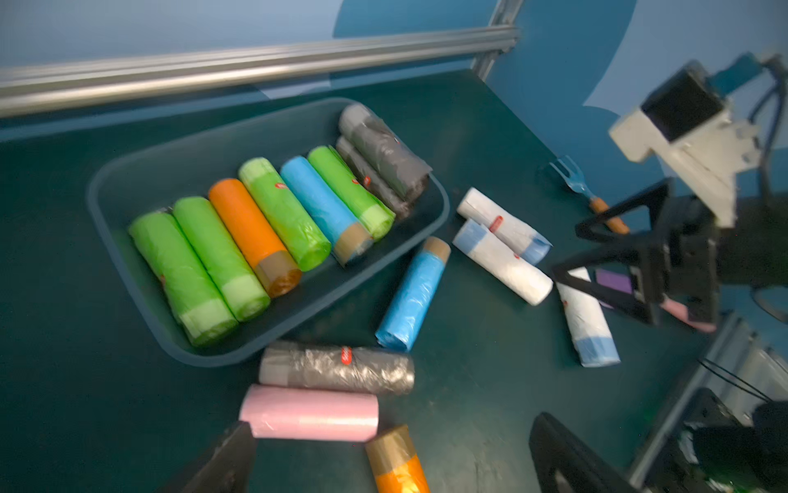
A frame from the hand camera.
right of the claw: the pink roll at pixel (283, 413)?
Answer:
no
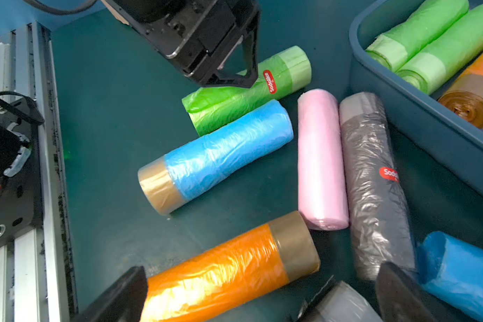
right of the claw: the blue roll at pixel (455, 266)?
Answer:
yes
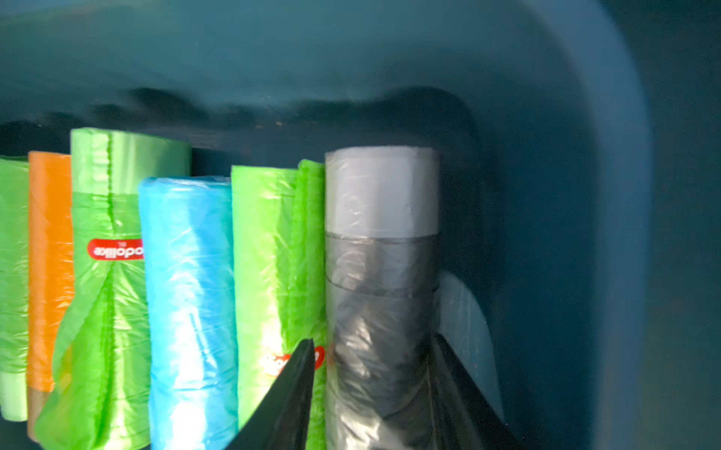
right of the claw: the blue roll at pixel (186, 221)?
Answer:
no
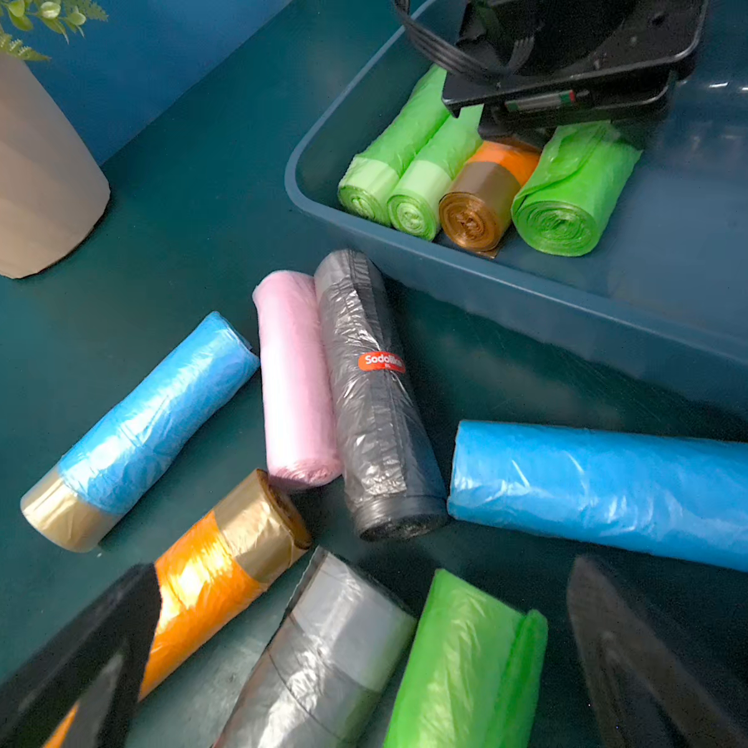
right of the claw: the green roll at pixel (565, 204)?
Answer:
yes
